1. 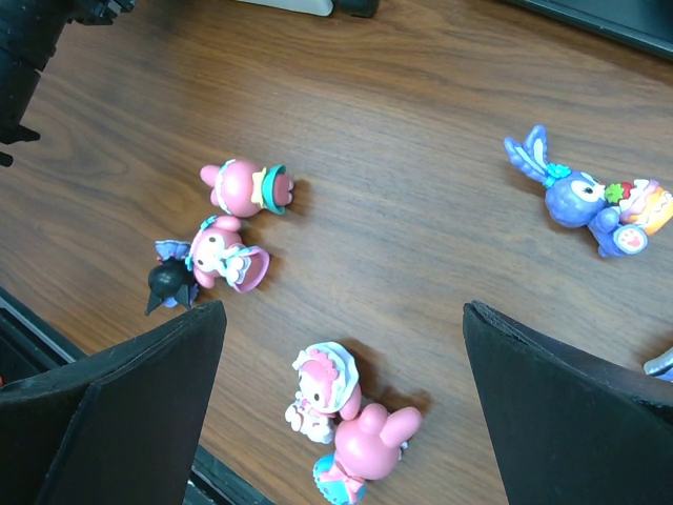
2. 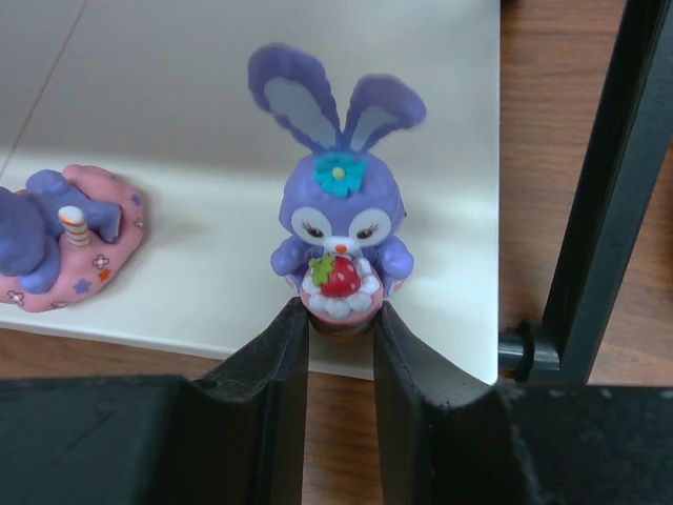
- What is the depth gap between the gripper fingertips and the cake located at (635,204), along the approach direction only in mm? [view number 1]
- roughly 74 millimeters
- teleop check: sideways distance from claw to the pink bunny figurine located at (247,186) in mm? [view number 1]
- 70 millimeters left
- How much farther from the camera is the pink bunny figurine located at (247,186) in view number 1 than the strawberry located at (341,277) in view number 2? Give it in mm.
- 183 millimeters
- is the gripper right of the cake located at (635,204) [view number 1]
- no
